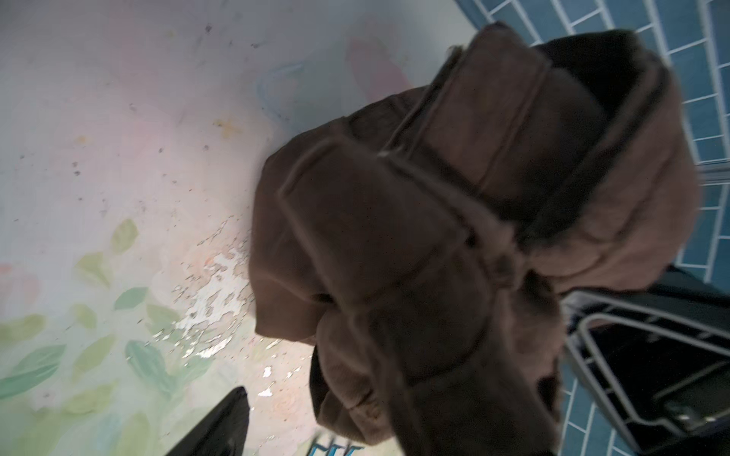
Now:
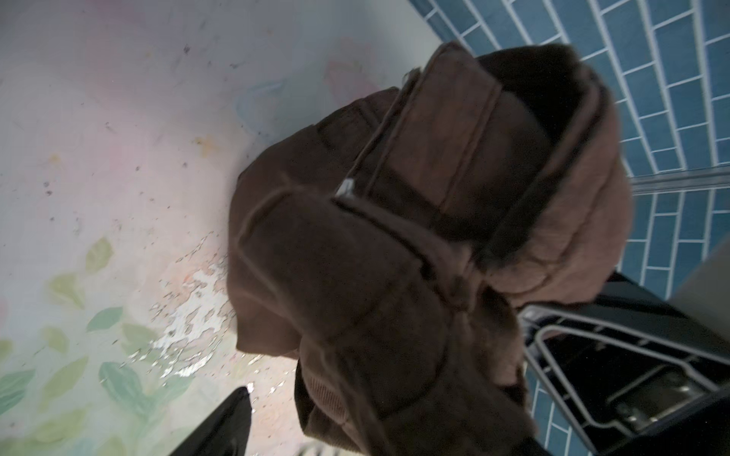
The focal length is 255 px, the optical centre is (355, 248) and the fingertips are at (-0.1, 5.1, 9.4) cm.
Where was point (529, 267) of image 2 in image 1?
[581, 246]
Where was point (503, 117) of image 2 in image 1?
[553, 92]
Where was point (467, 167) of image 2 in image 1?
[512, 141]
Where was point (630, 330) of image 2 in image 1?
[690, 322]
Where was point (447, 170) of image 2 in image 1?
[490, 144]
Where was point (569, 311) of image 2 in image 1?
[620, 299]
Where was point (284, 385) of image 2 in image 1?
[300, 370]
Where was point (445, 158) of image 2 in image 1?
[489, 131]
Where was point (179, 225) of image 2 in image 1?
[200, 208]
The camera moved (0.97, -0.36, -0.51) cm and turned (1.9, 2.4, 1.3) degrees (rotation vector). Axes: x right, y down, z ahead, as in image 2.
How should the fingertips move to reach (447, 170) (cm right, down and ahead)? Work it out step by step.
In image 1: (490, 144)
Lens distortion: small
Without the rotation = (490, 144) rotated by (-1.9, -2.4, -1.3) degrees = (473, 153)
Parallax in x = 473 − 447 = 26 px
Pixels from centre = 473 − 355 = 118 px
Depth = (focal length × move right − pixels from centre × move ahead) ÷ parallax = (255 × 0.97 − 118 × (-0.51)) ÷ 26 = (247.35 − (-60.18)) ÷ 26 = 307.53 ÷ 26 = 11.8 cm
Right of the camera ≈ 4.3 cm
Down from the camera ≈ -3.4 cm
Offset = (right, down, depth) − fingertips = (4.3, -3.4, 11.8) − (-0.1, 5.1, 9.4) = (4.4, -8.5, 2.4) cm
Would closing now pinch that exact spot? no
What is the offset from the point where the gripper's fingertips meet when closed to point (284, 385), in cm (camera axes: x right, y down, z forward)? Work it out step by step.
In image 1: (300, 370)
Lens distortion: small
Without the rotation = (300, 370) rotated by (-1.9, -2.4, -1.3) degrees = (291, 383)
Parallax in x = 291 − 284 = 7 px, too small to triangulate
Depth by eye ≈ 32.1 cm
Right of the camera ≈ -8.8 cm
Down from the camera ≈ 16.0 cm
Offset = (right, down, depth) − fingertips = (-8.8, 16.0, 32.1) − (-0.1, 5.1, 9.4) = (-8.7, 10.9, 22.7) cm
Would closing now pinch that exact spot? no
